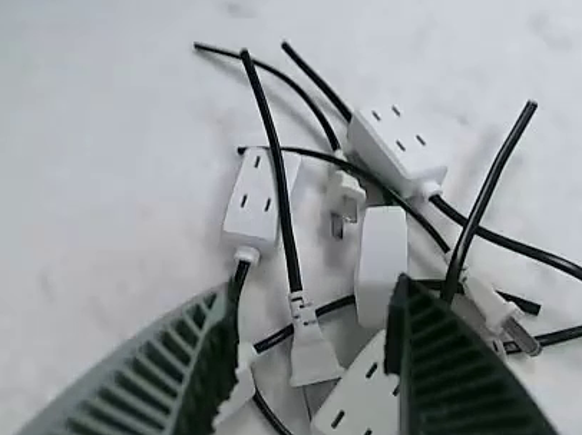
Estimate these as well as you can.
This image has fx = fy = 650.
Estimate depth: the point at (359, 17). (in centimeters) 34.0 cm
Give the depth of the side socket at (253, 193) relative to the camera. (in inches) 11.6 in
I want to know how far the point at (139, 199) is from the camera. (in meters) 0.302 m
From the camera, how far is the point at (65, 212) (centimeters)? 30.2 cm
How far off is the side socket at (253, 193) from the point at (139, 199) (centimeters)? 5.4 cm
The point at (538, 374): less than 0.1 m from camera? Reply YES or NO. NO
